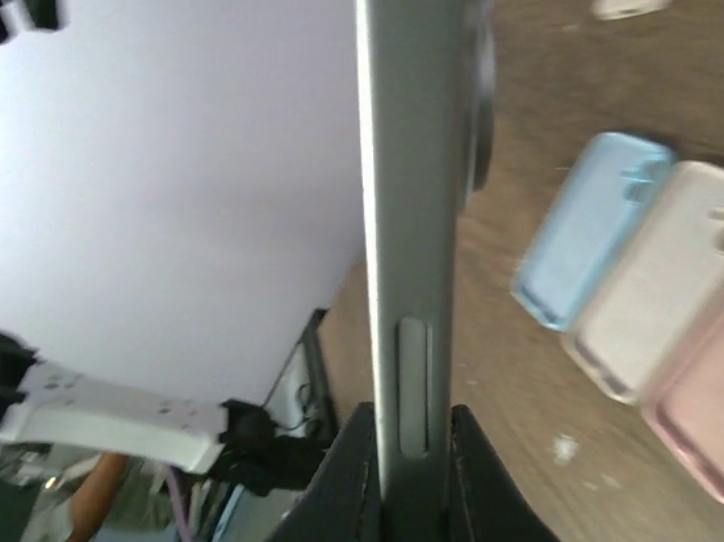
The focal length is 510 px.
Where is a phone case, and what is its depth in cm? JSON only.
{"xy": [620, 172], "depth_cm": 38.2}
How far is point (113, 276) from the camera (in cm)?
77.5
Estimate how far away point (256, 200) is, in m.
0.79
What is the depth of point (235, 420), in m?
0.58
